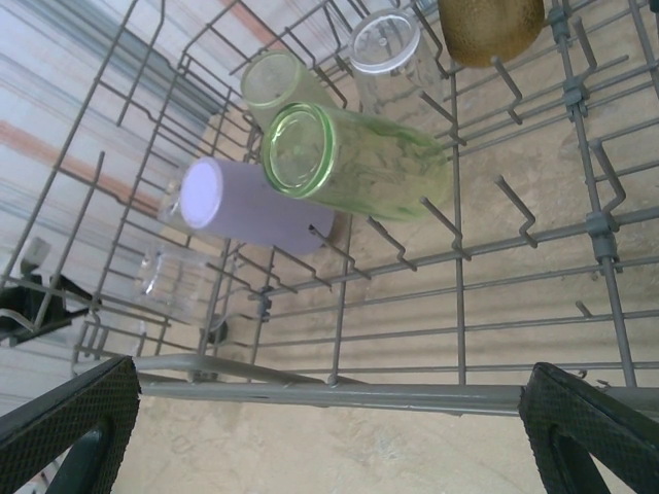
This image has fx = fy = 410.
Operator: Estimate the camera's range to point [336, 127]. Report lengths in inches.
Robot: About 9.6 in
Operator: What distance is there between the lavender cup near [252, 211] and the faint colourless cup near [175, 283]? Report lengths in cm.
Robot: About 14.1 cm
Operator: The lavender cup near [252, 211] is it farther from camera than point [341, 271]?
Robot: Nope
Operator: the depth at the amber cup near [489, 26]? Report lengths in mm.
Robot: About 284 mm
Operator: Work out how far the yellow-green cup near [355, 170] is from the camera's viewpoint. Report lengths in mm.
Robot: About 256 mm
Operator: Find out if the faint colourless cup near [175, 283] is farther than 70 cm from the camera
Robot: Nope
